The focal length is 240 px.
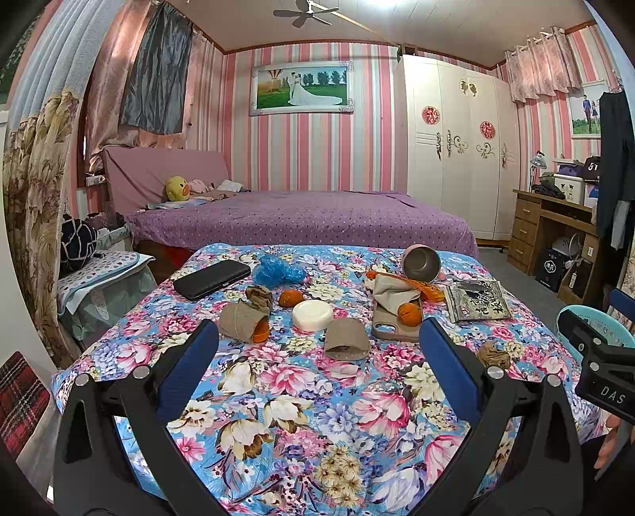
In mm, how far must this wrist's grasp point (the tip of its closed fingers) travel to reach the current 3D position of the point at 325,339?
191

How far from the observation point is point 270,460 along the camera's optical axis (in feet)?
0.47

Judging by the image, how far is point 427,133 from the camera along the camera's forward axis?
2160 millimetres

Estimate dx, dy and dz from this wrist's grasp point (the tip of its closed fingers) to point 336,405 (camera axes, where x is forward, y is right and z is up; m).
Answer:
(0.072, 0.019, -0.112)

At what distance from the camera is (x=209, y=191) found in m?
2.31

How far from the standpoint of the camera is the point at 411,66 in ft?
6.37

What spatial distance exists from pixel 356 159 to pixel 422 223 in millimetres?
2053

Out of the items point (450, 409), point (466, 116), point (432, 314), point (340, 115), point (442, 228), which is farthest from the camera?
point (340, 115)

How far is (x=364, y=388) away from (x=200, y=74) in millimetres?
3255

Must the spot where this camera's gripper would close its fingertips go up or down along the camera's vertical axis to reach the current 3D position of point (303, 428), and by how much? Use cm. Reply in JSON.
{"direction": "down", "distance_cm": 12.1}

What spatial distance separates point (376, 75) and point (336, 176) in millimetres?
1510

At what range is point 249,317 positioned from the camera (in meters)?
0.29

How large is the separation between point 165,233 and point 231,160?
2117 mm

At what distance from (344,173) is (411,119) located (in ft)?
3.62

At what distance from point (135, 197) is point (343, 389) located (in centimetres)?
187.9

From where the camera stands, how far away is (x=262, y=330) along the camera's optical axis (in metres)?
0.29

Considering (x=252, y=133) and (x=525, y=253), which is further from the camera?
(x=252, y=133)

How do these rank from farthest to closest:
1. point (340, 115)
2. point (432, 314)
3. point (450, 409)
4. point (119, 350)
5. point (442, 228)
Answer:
point (340, 115)
point (442, 228)
point (432, 314)
point (119, 350)
point (450, 409)

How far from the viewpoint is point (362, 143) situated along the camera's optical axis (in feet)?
9.24

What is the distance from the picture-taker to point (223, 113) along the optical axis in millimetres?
2779

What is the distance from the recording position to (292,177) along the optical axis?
302.2cm

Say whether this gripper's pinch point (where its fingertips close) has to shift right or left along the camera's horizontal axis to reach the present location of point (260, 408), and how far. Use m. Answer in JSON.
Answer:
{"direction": "left", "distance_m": 0.054}

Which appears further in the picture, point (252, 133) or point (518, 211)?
point (252, 133)

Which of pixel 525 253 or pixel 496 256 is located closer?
pixel 525 253

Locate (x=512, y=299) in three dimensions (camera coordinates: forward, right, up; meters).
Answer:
(0.349, 0.368, -0.089)

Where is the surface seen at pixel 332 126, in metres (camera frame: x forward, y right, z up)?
(2.779, 0.193, 1.577)

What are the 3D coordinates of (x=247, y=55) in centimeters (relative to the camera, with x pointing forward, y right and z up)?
(247.9, -96.6, 272.4)
